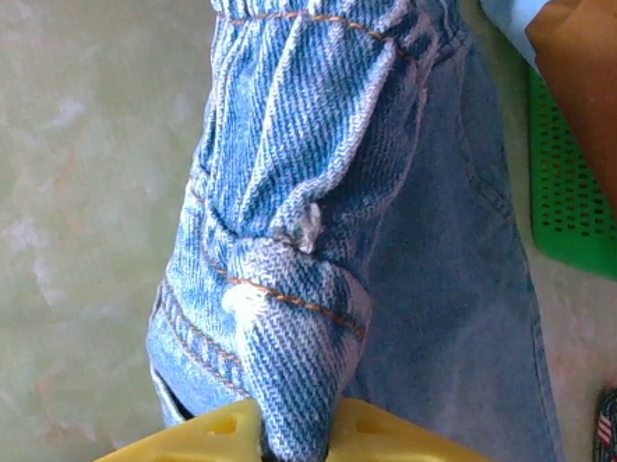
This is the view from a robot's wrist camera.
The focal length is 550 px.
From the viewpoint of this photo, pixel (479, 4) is 40.9 cm away.
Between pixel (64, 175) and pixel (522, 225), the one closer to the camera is pixel (64, 175).
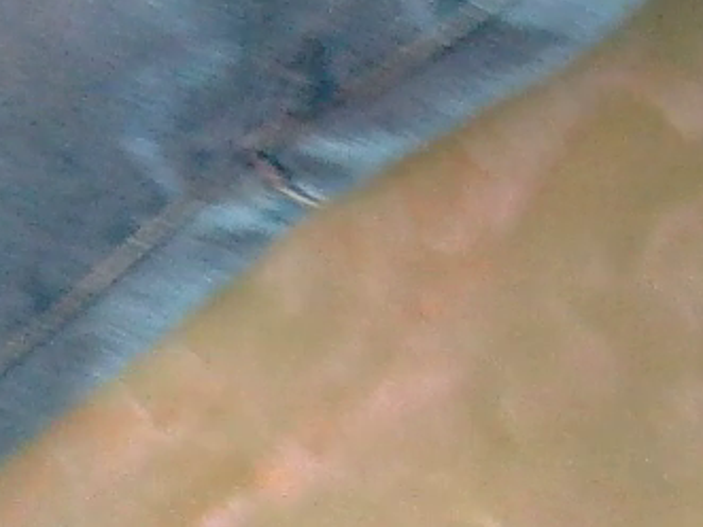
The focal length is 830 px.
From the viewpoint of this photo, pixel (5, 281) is 21.4 cm away.
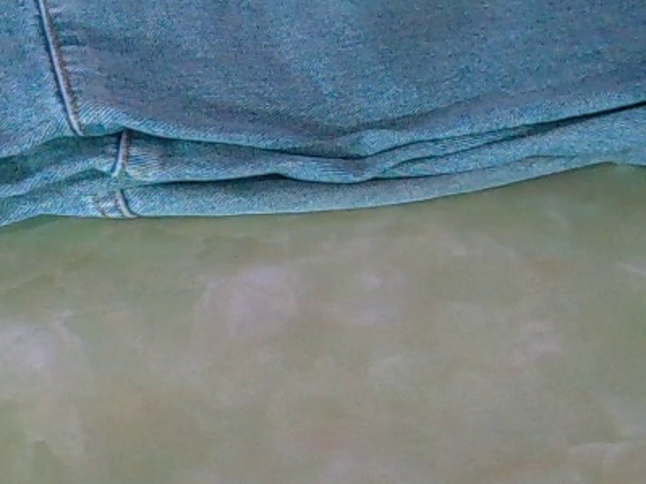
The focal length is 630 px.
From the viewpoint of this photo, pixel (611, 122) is 22.3 cm away.
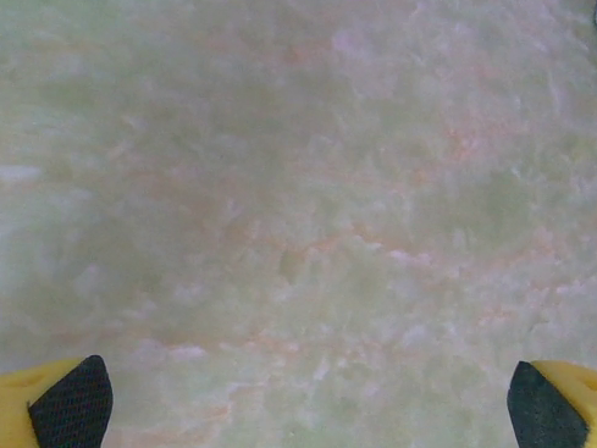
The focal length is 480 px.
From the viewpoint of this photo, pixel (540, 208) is 40.1 cm away.
